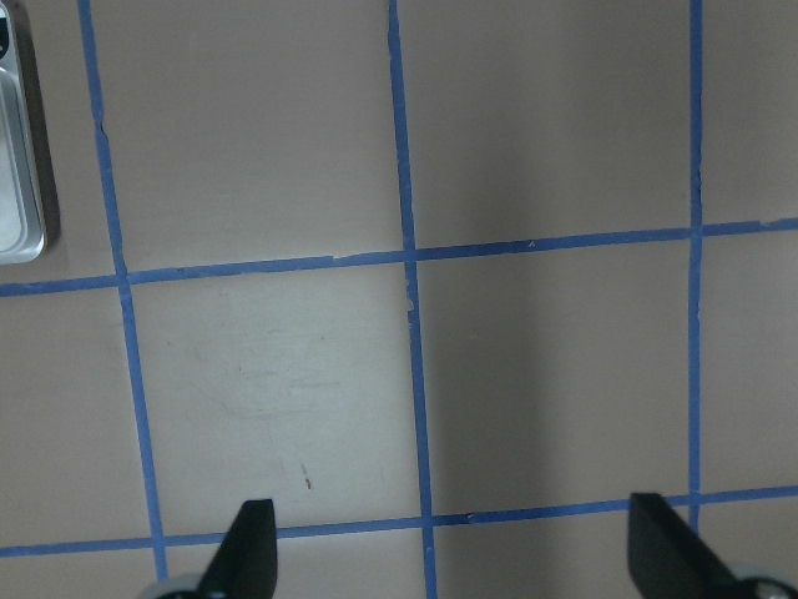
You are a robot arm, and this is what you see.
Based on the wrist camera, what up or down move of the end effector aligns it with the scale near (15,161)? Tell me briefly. Roughly 13.1 cm up.
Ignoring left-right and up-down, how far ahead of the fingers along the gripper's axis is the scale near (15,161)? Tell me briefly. 29.0 cm in the pointing direction.
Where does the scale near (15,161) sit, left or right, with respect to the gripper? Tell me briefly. Left, judging by the image.
